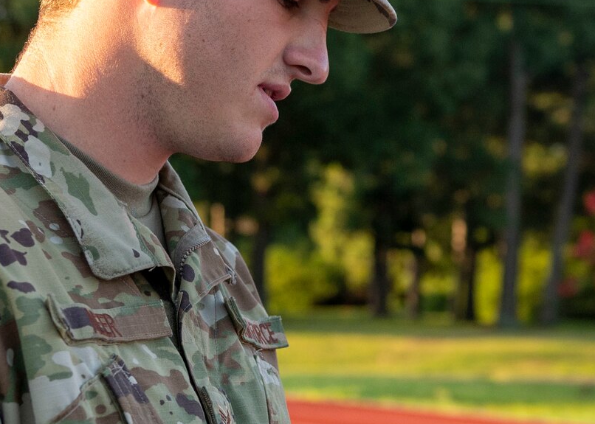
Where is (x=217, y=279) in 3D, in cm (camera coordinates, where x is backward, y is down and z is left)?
(-192, 9, 11)

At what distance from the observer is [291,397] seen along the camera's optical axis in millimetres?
17519

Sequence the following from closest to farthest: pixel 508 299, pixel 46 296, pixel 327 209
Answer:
pixel 46 296
pixel 508 299
pixel 327 209

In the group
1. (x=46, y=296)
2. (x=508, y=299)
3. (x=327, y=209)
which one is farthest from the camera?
(x=327, y=209)

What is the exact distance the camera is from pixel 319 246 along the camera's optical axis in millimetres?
51852

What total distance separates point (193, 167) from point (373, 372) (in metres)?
9.64

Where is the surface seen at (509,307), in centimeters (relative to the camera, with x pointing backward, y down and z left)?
(-3628, 250, -552)

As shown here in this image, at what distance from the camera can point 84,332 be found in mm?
1557

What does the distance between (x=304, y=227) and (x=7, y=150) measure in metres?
36.2

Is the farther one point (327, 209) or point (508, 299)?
point (327, 209)

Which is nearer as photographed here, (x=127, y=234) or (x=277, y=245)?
(x=127, y=234)

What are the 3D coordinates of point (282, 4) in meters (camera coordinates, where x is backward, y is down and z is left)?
(-1.75, -0.25, 0.02)

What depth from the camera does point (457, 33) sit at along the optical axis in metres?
34.6

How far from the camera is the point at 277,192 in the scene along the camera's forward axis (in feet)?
113

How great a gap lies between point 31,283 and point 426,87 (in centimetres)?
3230

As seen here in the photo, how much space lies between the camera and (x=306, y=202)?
35076mm

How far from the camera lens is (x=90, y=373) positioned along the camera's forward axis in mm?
1540

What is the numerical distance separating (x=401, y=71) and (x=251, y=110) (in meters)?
32.4

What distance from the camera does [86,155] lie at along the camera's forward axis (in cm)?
177

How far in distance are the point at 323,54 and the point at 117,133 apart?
275 mm

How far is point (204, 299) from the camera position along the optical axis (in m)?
1.87

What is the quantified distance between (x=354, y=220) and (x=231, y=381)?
130ft
